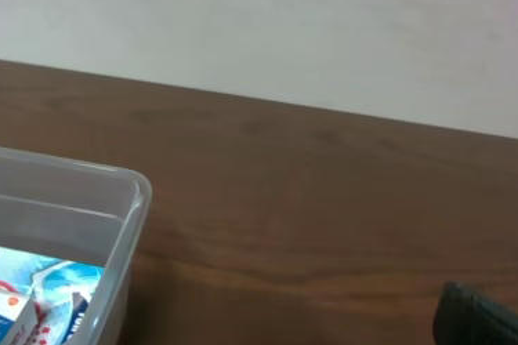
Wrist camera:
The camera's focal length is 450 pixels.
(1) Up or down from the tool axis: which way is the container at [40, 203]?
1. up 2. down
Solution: 2.
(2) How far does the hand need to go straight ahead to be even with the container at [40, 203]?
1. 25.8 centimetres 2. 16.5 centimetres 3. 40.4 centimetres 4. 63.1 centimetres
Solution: 2.
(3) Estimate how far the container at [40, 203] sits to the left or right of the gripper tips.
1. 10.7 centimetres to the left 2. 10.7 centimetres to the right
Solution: 1.
